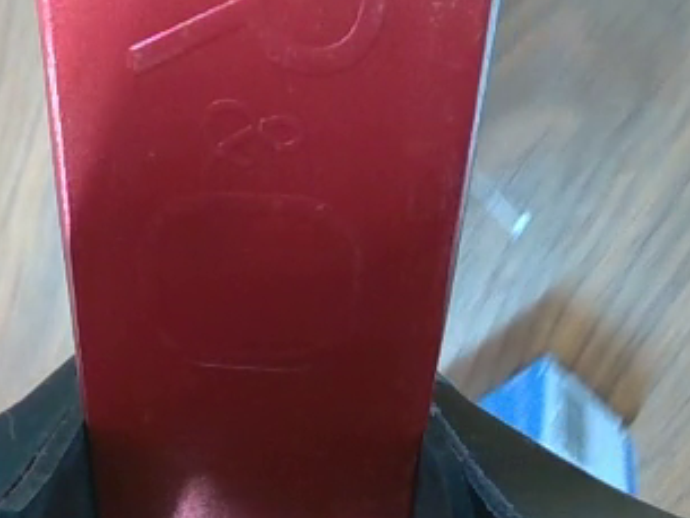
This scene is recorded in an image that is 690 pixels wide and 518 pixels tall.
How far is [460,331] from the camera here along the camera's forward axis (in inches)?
9.59

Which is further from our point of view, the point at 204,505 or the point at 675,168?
the point at 675,168

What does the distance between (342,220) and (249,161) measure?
0.01m

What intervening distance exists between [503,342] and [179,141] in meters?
0.17

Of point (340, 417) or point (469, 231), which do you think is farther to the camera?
point (469, 231)

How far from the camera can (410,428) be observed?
0.10 meters

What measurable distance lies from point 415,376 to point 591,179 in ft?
0.42

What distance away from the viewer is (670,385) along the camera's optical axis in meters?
0.24

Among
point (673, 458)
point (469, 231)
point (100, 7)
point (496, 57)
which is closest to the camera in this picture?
point (100, 7)

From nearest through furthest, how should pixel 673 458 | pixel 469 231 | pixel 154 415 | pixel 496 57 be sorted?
pixel 154 415 → pixel 496 57 → pixel 469 231 → pixel 673 458

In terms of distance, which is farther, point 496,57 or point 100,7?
point 496,57

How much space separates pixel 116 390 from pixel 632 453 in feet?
0.58

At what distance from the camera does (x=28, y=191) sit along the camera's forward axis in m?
0.25

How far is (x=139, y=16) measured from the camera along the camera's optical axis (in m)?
0.08

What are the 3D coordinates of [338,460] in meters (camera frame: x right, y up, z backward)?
(-0.001, -0.024, -0.106)

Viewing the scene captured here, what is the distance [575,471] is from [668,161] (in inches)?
5.29

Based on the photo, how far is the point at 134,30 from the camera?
0.08 m

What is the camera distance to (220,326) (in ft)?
0.31

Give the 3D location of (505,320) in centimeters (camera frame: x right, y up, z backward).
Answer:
(4.2, -1.6, -23.9)

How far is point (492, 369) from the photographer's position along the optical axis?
0.25 metres

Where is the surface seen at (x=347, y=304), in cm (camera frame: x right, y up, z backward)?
(0.0, -0.5, -9.4)

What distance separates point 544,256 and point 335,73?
15.6 centimetres

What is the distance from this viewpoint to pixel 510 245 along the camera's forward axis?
22.7 centimetres
